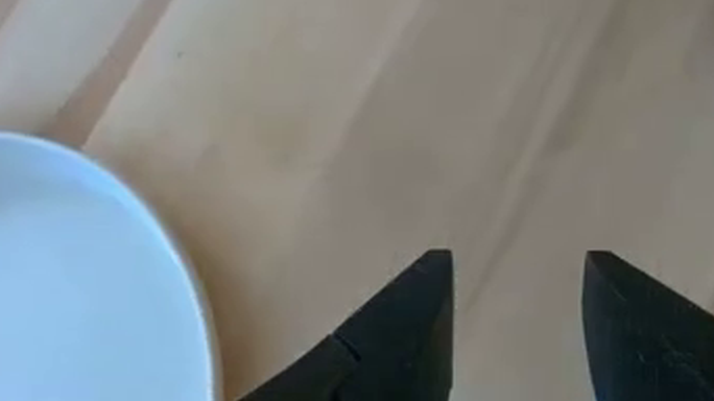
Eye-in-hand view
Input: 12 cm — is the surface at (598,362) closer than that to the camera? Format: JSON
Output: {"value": true}
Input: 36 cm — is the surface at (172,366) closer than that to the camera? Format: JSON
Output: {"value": true}
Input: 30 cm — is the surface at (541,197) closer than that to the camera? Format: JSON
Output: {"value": true}
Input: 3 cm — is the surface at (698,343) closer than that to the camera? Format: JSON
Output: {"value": false}
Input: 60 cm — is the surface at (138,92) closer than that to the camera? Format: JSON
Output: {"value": true}
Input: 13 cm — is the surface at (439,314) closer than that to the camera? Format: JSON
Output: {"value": true}
